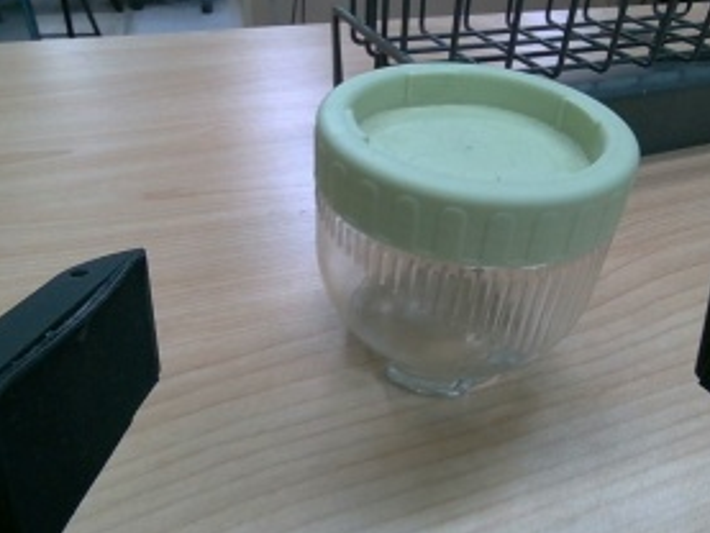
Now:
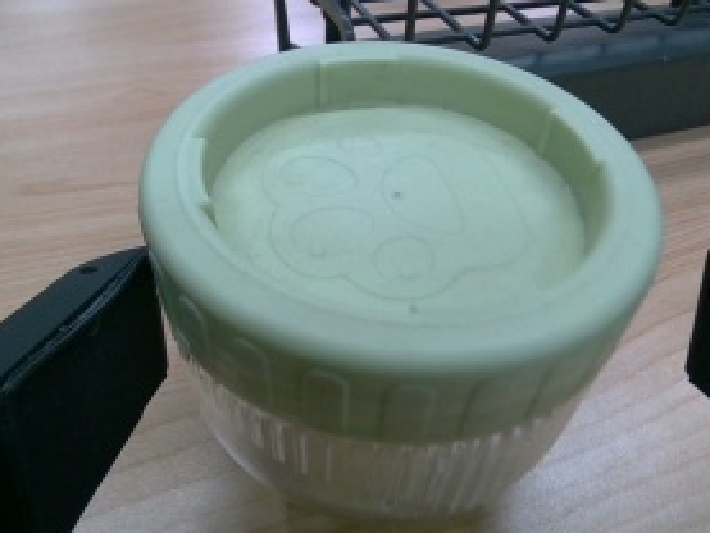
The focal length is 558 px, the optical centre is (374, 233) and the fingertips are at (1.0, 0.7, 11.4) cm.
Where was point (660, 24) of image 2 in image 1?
[637, 67]
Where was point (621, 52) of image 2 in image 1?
[609, 87]
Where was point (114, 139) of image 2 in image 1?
[209, 161]
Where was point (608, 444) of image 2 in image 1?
[618, 354]
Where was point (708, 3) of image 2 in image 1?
[675, 53]
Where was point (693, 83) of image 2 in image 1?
[667, 112]
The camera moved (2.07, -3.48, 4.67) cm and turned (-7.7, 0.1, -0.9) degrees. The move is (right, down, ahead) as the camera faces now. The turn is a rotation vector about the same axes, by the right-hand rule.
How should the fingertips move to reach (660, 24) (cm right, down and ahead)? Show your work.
In image 1: (637, 67)
Lens distortion: small
With the camera's turn undone = (637, 67) rotated by (7.7, -0.1, 0.9) degrees = (652, -14)
Disparity in y = -14 − 24 = -38 px
Pixels from centre = -14 − 233 = -247 px
Depth = (focal length × move down − pixels from centre × move ahead) / disparity = (558 × (-3.48) − (-247) × 4.67) / (-38) = (-1941.84 − (-1153.49)) / (-38) = -788.35 / (-38) = 20.7 cm
Right of the camera = (x − centre x) × depth / focal length = (660 − 374) × 20.7 / 558 = 10.6 cm
Down from the camera = (y − centre y) × depth / focal length = (24 − 233) × 20.7 / 558 = -7.8 cm
From the fingertips = (right, down, depth) − fingertips = (10.6, -7.8, 20.7) − (1.0, 0.7, 11.4) = (9.6, -8.5, 9.3) cm
Is that point where the fingertips would close? no
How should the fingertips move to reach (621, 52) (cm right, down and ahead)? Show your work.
In image 1: (609, 87)
Lens distortion: small
With the camera's turn undone = (609, 87) rotated by (7.7, -0.1, 0.9) degrees = (622, 8)
Disparity in y = 8 − 52 = -44 px
Pixels from centre = 8 − 233 = -225 px
Depth = (focal length × move down − pixels from centre × move ahead) / disparity = (558 × (-3.48) − (-225) × 4.67) / (-44) = (-1941.84 − (-1050.75)) / (-44) = -891.09 / (-44) = 20.3 cm
Right of the camera = (x − centre x) × depth / focal length = (621 − 374) × 20.3 / 558 = 9.0 cm
Down from the camera = (y − centre y) × depth / focal length = (52 − 233) × 20.3 / 558 = -6.6 cm
From the fingertips = (right, down, depth) − fingertips = (9.0, -6.6, 20.3) − (1.0, 0.7, 11.4) = (8.0, -7.3, 8.9) cm
Is that point where the fingertips would close? no
